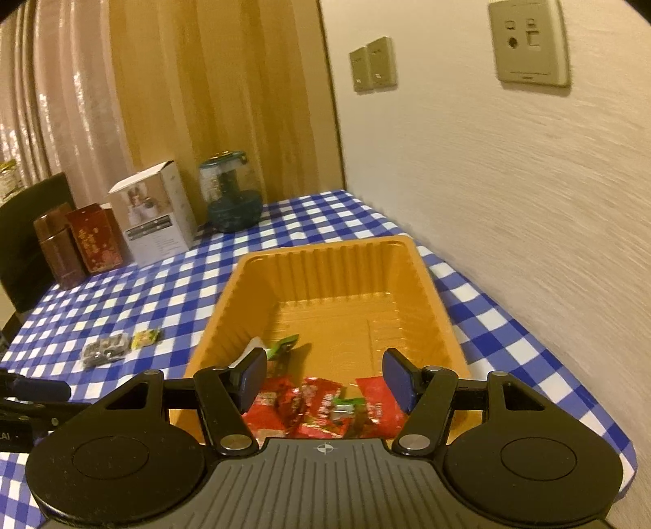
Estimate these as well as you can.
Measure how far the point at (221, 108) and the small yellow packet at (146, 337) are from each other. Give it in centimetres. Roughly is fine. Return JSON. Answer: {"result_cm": 53}
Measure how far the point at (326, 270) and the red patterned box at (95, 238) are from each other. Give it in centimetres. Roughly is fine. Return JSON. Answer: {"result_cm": 55}
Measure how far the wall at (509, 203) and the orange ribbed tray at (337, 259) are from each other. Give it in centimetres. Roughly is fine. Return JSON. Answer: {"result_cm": 21}
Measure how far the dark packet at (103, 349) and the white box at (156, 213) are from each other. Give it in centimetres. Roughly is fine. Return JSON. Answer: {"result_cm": 31}
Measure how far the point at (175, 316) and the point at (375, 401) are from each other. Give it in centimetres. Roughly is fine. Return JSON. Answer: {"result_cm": 32}
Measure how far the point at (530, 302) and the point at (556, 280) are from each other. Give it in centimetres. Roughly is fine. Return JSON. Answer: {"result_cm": 5}
